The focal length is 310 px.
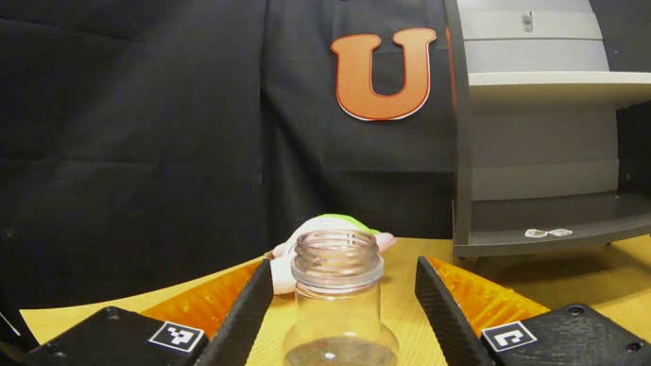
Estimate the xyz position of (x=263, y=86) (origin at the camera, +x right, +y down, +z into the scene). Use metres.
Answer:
(-0.197, -0.328, 0.870)

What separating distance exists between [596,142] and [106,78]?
3.643 ft

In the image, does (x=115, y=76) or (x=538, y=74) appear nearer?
(x=538, y=74)

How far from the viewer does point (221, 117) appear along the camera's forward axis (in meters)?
0.79

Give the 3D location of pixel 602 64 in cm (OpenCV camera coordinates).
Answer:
(55.4, -23.6, 36.8)

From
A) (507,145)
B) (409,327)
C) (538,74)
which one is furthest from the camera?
(507,145)

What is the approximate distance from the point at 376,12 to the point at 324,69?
0.25 m

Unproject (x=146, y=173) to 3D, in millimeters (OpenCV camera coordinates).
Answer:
(-453, -6, 675)

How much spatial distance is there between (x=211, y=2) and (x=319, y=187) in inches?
28.20

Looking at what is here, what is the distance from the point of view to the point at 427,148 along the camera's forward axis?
0.74m

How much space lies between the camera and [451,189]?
2.407 feet

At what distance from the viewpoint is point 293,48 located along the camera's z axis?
0.83 metres

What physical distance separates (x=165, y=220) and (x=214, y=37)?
1.944ft

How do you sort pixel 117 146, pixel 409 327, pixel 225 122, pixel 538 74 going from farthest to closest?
pixel 225 122 > pixel 117 146 > pixel 409 327 > pixel 538 74

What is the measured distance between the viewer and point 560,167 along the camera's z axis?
468mm

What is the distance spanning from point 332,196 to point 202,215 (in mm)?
375

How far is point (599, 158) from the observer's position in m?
0.42

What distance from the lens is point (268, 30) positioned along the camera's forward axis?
84.4 cm

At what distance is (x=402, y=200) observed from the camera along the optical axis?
79.6 centimetres

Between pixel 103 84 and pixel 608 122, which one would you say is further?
pixel 103 84

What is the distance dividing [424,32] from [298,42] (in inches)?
15.11

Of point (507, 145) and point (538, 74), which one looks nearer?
point (538, 74)

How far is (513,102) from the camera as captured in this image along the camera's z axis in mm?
380
